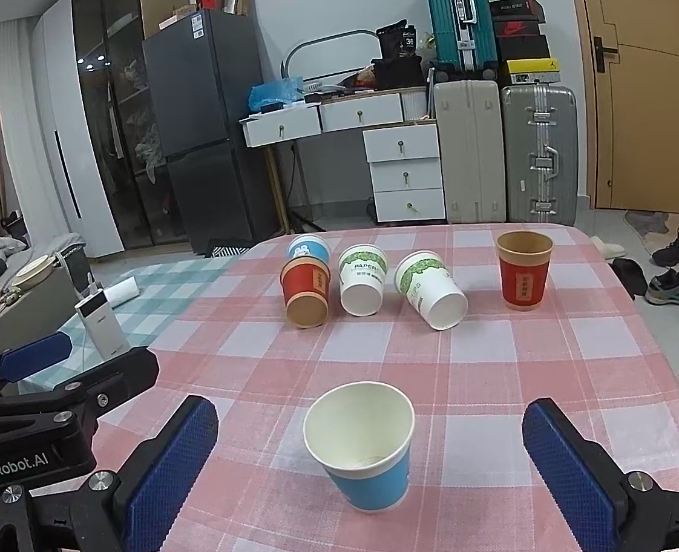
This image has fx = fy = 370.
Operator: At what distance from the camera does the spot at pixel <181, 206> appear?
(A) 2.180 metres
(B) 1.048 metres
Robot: (A)
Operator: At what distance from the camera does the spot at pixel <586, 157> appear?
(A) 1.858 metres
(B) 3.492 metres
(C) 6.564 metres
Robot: (A)
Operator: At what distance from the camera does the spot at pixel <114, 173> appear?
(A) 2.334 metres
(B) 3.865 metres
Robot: (A)
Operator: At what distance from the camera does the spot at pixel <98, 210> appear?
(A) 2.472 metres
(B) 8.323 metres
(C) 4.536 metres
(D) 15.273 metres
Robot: (A)
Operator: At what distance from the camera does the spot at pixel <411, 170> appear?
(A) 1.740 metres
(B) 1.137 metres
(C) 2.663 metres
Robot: (A)
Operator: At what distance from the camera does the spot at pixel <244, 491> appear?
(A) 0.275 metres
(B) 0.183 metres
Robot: (A)
